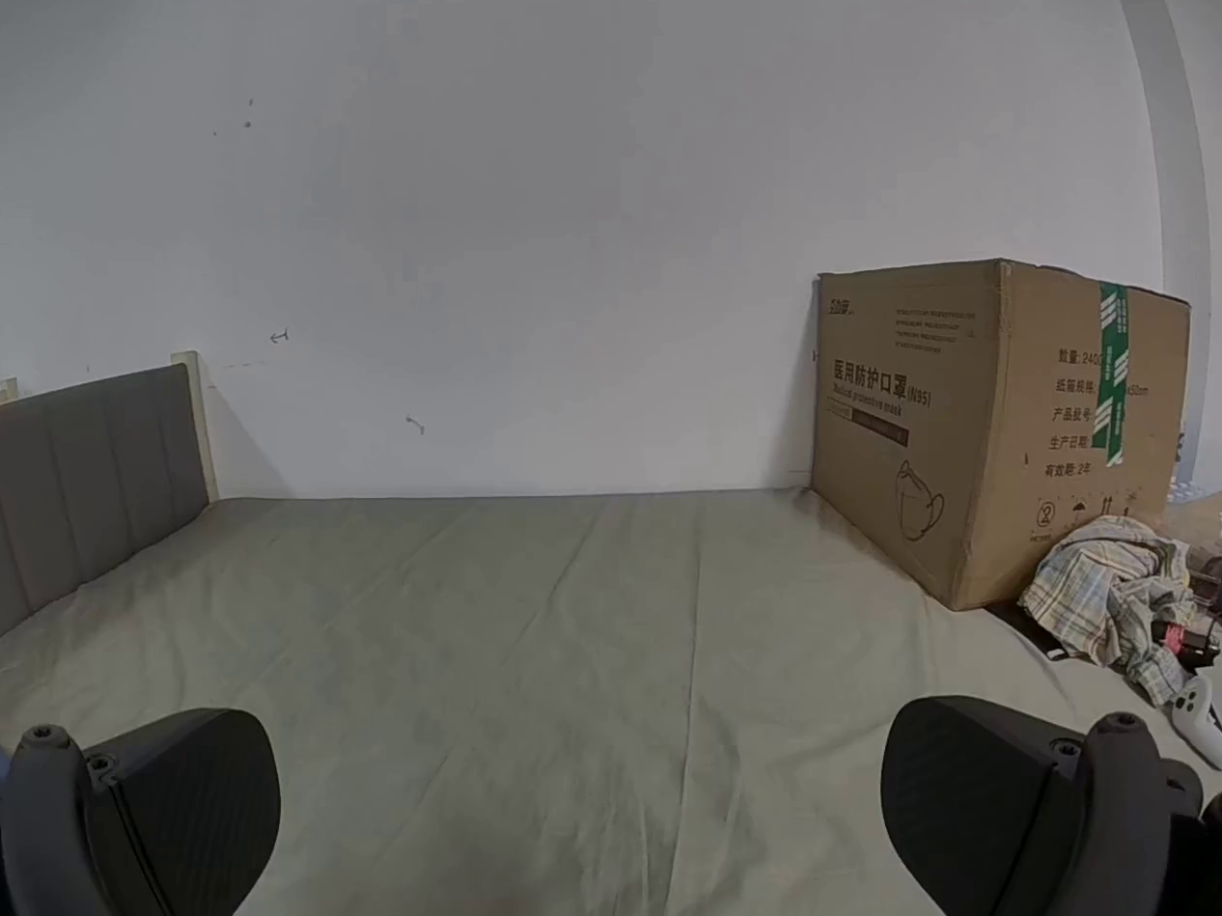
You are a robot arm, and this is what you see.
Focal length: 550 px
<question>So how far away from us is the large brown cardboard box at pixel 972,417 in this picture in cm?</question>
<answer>64.4 cm</answer>
